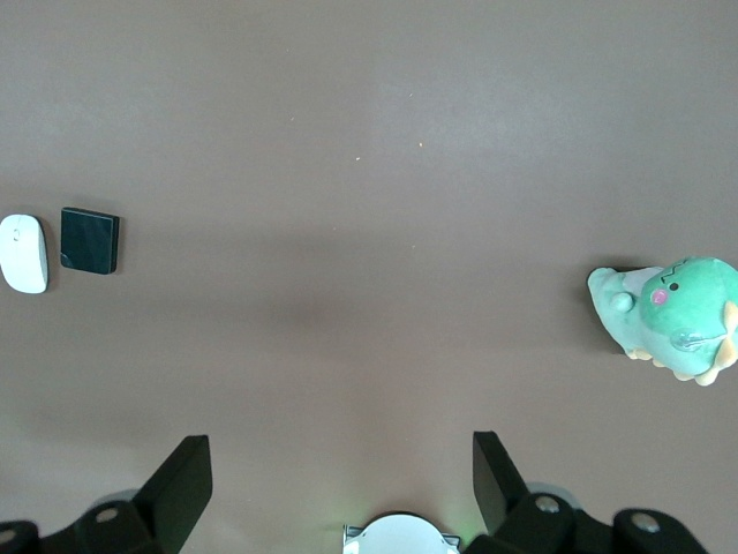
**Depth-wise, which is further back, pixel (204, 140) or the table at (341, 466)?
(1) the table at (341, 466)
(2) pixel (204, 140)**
(1) the table at (341, 466)

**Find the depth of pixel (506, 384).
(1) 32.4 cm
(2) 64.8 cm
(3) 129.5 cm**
(2) 64.8 cm

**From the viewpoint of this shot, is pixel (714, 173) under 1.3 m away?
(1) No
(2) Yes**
(2) Yes

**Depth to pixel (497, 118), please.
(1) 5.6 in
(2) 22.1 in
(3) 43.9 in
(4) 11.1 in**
(2) 22.1 in

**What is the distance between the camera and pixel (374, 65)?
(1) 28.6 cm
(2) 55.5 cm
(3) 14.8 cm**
(2) 55.5 cm

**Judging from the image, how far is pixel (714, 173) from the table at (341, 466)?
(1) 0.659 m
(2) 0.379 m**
(1) 0.659 m

